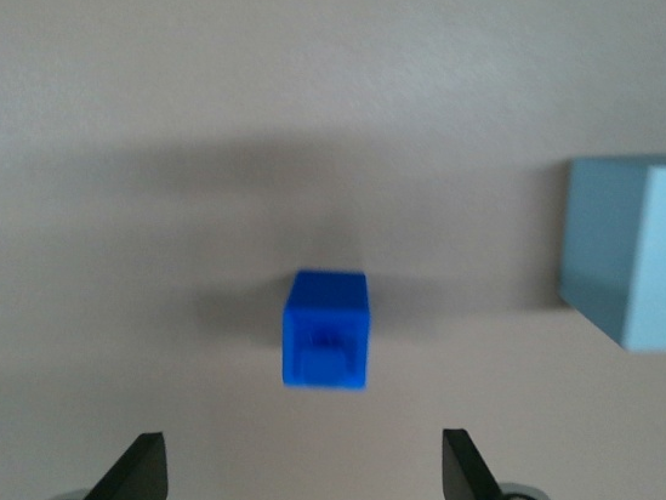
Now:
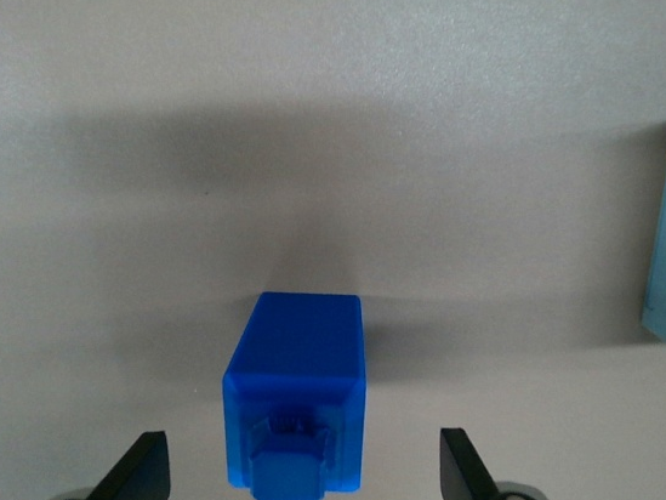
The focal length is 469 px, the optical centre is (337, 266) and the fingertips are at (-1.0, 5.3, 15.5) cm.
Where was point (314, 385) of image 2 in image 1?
[339, 316]
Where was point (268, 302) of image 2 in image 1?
[304, 275]
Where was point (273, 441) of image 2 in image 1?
[315, 346]
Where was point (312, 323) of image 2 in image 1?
[334, 287]
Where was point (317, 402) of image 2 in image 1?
[340, 328]
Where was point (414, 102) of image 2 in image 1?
[400, 140]
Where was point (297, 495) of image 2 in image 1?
[328, 379]
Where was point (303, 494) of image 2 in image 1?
[332, 379]
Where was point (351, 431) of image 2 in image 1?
[360, 346]
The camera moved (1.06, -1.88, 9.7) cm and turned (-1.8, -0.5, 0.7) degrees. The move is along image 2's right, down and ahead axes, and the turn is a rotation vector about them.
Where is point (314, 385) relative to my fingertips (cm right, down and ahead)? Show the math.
In image 1: (339, 316)
Lens distortion: small
Without the rotation = (339, 316) rotated by (1.8, 0.5, -0.7) degrees = (344, 301)
Disparity in y = 301 - 385 = -84 px
Pixels from centre = 301 - 266 = 35 px
Depth = (focal length * move down - pixels from centre * move ahead) / disparity = (469 * (-1.88) - 35 * 9.7) / (-84) = (-881.72 - 339.5) / (-84) = -1221.22 / (-84) = 14.5 cm
Right of the camera = (x - centre x) * depth / focal length = (314 - 337) * 14.5 / 469 = -0.7 cm
Down from the camera = (y - centre y) * depth / focal length = (385 - 266) * 14.5 / 469 = 3.7 cm
Offset = (right, down, depth) - fingertips = (-0.7, 3.7, 14.5) - (-1.0, 5.3, 15.5) = (0.3, -1.6, -1.0) cm
Is that point where the fingertips would close? maybe
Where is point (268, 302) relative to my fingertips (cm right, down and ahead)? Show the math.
In image 1: (304, 275)
Lens distortion: small
Without the rotation = (304, 275) rotated by (1.8, 0.5, -0.7) degrees = (308, 261)
Disparity in y = 261 - 302 = -41 px
Pixels from centre = 261 - 266 = -5 px
Depth = (focal length * move down - pixels from centre * move ahead) / disparity = (469 * (-1.88) - (-5) * 9.7) / (-41) = (-881.72 - (-48.5)) / (-41) = -833.22 / (-41) = 20.3 cm
Right of the camera = (x - centre x) * depth / focal length = (268 - 337) * 20.3 / 469 = -3.0 cm
Down from the camera = (y - centre y) * depth / focal length = (302 - 266) * 20.3 / 469 = 1.6 cm
Offset = (right, down, depth) - fingertips = (-3.0, 1.6, 20.3) - (-1.0, 5.3, 15.5) = (-2.0, -3.7, 4.8) cm
Is that point where the fingertips would close? no
